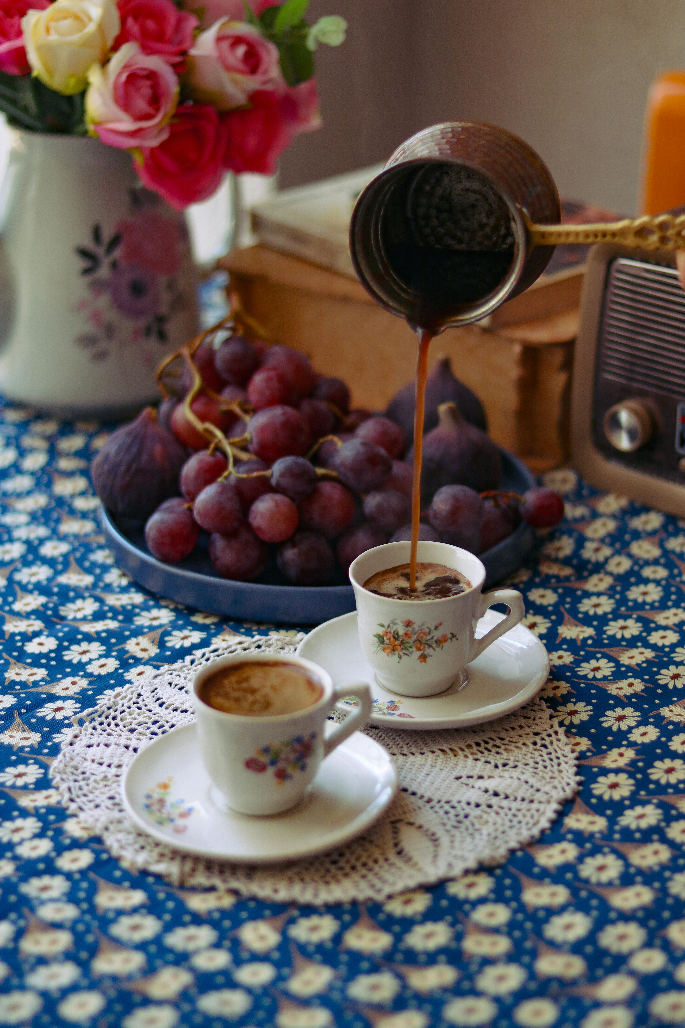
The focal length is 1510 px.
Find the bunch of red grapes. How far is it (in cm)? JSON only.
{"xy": [305, 476], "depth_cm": 78.9}
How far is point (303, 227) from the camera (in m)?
1.07
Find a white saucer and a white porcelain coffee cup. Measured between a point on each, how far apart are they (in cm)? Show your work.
White saucer: pixel (247, 838), depth ≈ 61.9 cm
White porcelain coffee cup: pixel (425, 623), depth ≈ 68.8 cm
Difference across the image ≈ 11.4 cm
Depth difference = 68.8 - 61.9 = 6.9 cm
Straight-line distance = sqrt(difference across the image^2 + depth difference^2) = sqrt(11.4^2 + 6.9^2) = 13.3 cm
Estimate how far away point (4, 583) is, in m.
0.84
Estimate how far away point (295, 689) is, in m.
0.64
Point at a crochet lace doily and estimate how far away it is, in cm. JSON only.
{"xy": [388, 858], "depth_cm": 62.5}
